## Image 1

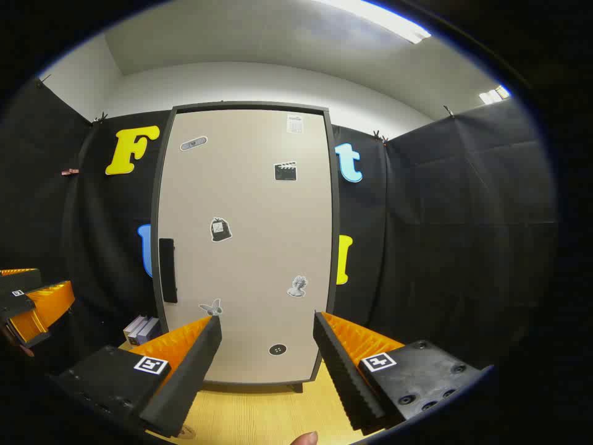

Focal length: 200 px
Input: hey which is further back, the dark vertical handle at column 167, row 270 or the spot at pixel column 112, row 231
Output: The spot at pixel column 112, row 231.
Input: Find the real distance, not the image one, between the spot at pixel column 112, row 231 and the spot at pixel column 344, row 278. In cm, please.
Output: Roughly 115.6 centimeters.
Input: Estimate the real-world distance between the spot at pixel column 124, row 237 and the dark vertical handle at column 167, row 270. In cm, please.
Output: Roughly 57.8 centimeters.
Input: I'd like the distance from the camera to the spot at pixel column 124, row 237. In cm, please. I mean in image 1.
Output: Roughly 63.0 centimeters.
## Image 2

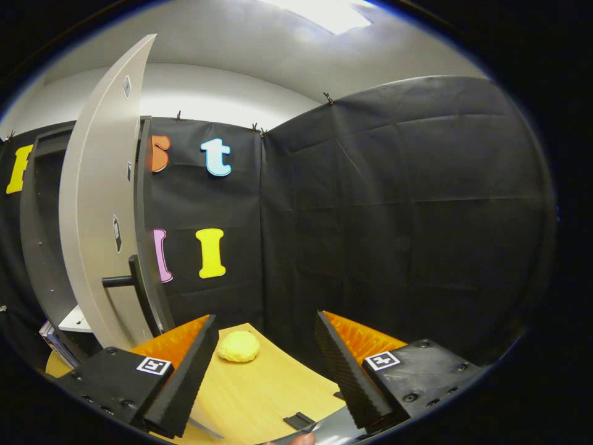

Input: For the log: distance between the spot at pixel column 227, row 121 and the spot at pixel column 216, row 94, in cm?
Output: Roughly 30.3 centimeters.
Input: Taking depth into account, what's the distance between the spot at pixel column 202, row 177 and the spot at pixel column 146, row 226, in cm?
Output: Roughly 64.2 centimeters.
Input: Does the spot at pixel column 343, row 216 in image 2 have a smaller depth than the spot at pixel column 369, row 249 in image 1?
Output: Yep.
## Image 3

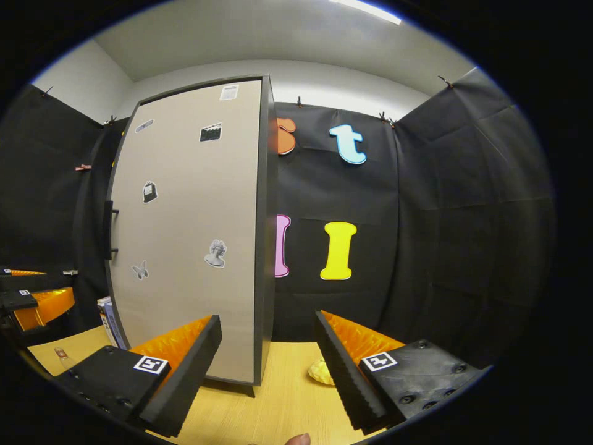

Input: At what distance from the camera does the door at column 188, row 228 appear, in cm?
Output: Roughly 29.4 centimeters.
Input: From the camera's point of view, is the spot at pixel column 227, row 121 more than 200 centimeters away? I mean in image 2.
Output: Nope.
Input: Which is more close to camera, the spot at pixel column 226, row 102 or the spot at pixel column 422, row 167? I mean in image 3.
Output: The spot at pixel column 226, row 102.
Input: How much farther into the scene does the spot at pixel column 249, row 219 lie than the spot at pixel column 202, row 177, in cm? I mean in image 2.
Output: Roughly 20.4 centimeters.
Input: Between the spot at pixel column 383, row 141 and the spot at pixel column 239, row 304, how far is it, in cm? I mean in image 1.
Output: Roughly 119.1 centimeters.
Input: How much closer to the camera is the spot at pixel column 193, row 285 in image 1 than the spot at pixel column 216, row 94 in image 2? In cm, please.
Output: 65.0 centimeters.
